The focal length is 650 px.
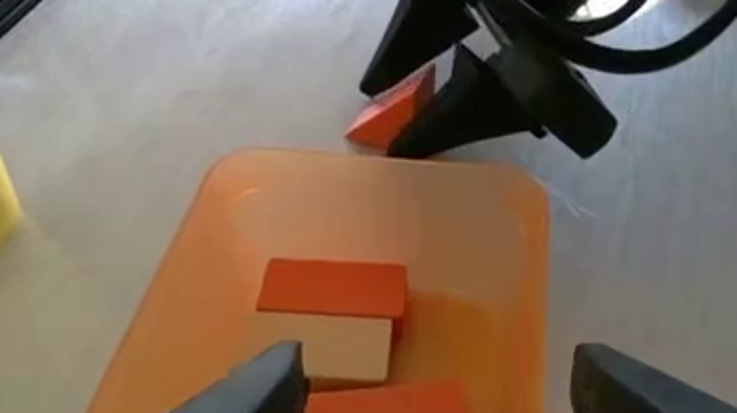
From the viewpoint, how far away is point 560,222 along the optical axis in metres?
0.309

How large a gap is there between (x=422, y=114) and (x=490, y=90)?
44 mm

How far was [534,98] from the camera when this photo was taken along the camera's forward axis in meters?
0.260

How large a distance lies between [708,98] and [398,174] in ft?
0.738

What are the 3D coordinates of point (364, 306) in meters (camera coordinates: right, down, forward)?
(-0.002, 0.040, 0.258)

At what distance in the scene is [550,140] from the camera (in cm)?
35.3

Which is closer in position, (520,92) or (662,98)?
(520,92)

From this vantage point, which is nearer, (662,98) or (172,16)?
(662,98)

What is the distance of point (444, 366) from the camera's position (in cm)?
25.1

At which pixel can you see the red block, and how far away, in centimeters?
[396,108], 34.6 centimeters

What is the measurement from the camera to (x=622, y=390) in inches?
3.34

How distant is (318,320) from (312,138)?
0.139 metres

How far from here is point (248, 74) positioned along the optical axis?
0.413 metres

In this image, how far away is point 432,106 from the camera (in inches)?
12.69

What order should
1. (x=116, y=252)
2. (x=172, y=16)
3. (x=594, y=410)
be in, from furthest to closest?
(x=172, y=16)
(x=116, y=252)
(x=594, y=410)

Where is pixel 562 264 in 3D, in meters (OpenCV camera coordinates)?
(0.087, 0.026, 0.291)

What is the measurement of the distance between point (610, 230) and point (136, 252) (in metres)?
0.225

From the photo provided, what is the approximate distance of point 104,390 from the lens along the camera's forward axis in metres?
0.182
